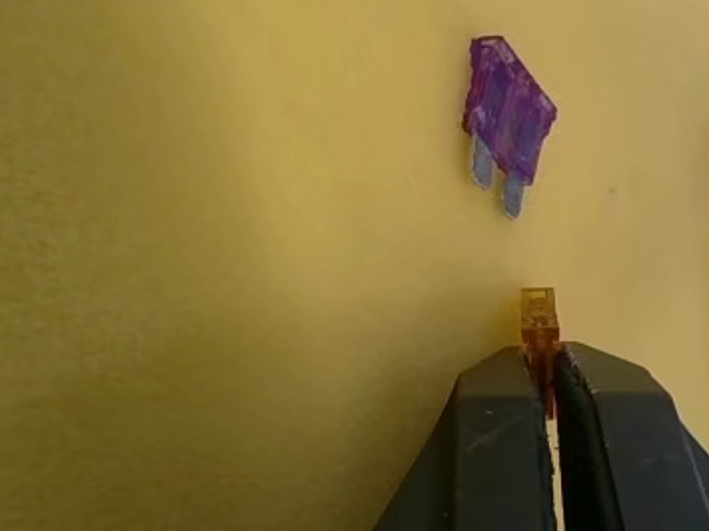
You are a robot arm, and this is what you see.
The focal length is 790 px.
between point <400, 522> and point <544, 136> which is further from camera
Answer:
Point <544, 136>
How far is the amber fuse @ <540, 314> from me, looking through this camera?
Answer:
0.102m
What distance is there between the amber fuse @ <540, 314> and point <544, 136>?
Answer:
0.027m
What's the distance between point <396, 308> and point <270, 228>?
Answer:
0.019m
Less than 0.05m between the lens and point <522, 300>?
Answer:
Nope
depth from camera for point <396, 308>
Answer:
0.084m
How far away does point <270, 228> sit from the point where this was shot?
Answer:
0.071m
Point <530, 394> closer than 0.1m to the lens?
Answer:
Yep
